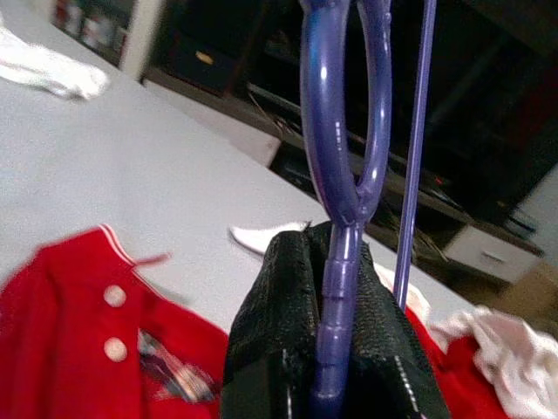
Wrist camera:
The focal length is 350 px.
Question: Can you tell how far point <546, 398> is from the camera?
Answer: 0.28m

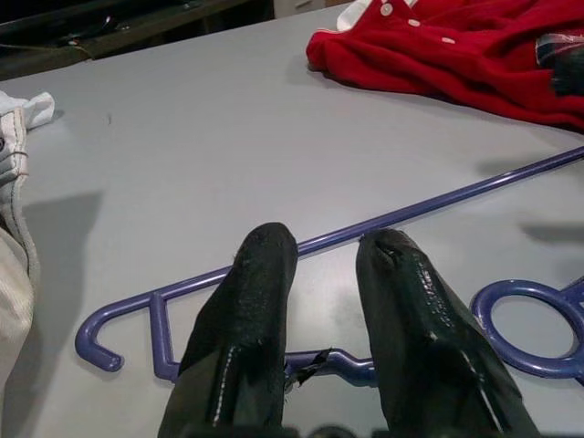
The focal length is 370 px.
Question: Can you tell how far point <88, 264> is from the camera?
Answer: 0.21m

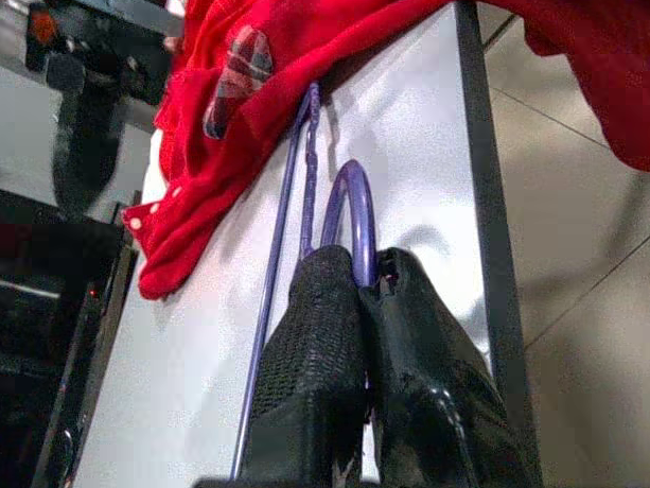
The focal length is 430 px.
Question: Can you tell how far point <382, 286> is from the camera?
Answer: 0.08m

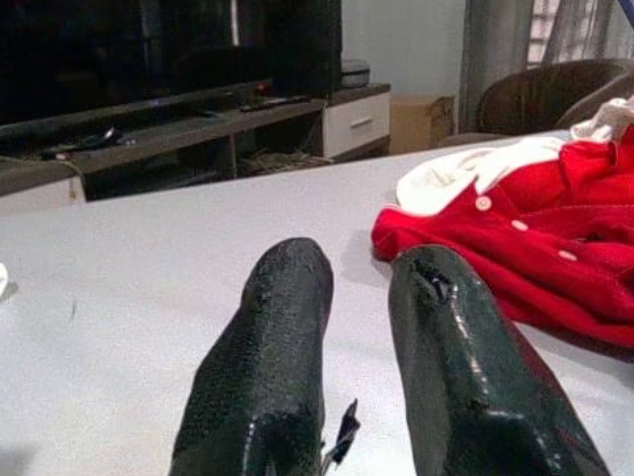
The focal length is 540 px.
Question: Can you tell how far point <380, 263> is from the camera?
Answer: 0.47m

